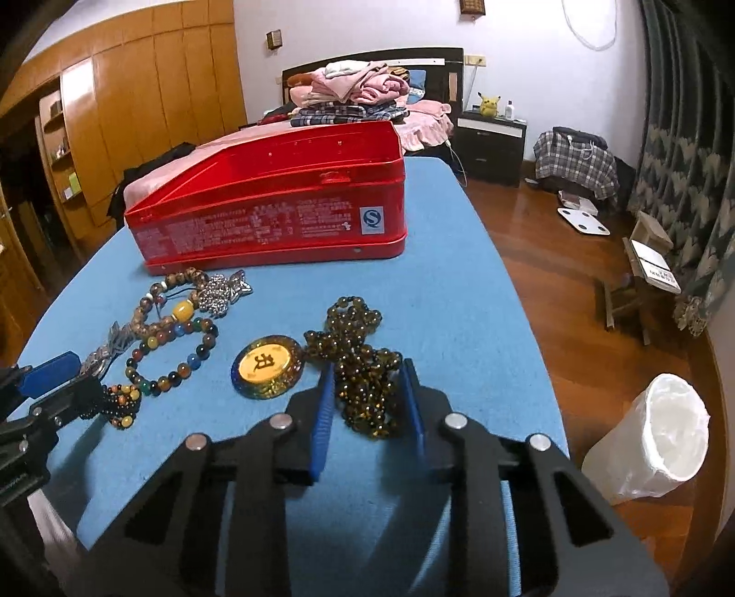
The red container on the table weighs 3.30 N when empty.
**Question:** Is the blue table at (464,294) nearer than 8 cm to the camera or not? Yes or no?
**Answer:** no

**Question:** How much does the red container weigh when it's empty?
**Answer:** The red container weighs 3.30 N when empty.

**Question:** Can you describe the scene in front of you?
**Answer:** I'm facing a blue-topped table in a bedroom, with beaded jewelry, a round disc and an open red container on it. Behind it is a bed piled with folded bedding, next to a dark nightstand. The floor is wooden, with a white bin to the right and a dark patterned curtain along the wall.

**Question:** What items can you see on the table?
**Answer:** I can see a red container, several strings of beads and a round disc with a gold-colored center.

**Question:** Need depth of the red tin at (276,216) from the camera.
**Answer:** 17.7 cm

**Question:** Depth comparison between the surface at (546,313) and the table cover at (441,312): which is farther?
**Answer:** the surface at (546,313)

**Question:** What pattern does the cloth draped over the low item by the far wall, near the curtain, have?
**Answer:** A plaid check pattern

